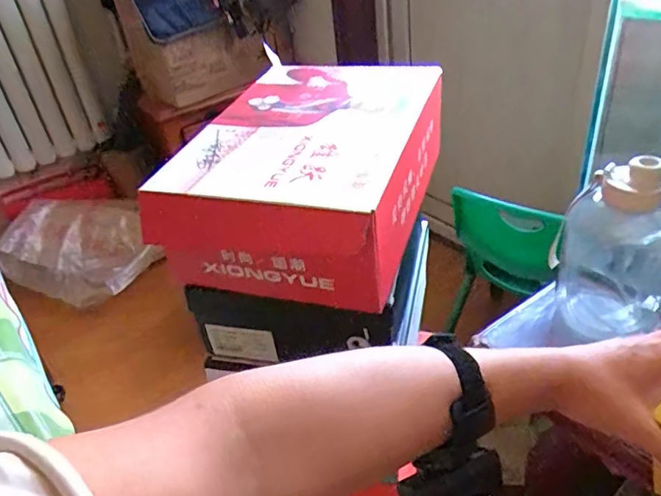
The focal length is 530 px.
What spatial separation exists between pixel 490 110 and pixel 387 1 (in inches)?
23.16

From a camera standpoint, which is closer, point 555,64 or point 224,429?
point 224,429

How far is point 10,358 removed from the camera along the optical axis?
2.969 feet

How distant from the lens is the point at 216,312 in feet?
1.907

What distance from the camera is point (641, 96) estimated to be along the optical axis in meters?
0.828

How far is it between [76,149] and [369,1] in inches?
43.08

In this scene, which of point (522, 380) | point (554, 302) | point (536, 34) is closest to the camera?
point (522, 380)

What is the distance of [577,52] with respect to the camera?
4.035 feet

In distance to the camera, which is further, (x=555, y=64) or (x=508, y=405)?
(x=555, y=64)

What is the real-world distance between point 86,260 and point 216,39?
784mm

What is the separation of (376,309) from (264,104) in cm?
28.7

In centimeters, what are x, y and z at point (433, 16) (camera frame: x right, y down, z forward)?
(26.6, -59.9, 138.4)

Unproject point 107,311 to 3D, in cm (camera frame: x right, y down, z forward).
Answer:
(-68.4, 19.5, 163.5)

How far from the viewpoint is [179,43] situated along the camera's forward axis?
59.28 inches

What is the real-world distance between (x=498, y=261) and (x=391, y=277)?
2.243 feet

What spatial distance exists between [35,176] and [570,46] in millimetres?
1559

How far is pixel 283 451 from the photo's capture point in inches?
10.99

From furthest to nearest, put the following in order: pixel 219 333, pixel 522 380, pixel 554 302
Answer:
pixel 554 302
pixel 219 333
pixel 522 380

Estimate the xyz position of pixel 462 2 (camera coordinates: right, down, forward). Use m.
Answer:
(0.317, -0.590, 1.283)

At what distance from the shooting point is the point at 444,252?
1.492 meters

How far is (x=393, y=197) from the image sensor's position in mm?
489

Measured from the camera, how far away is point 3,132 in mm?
1575

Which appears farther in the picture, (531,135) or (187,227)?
(531,135)
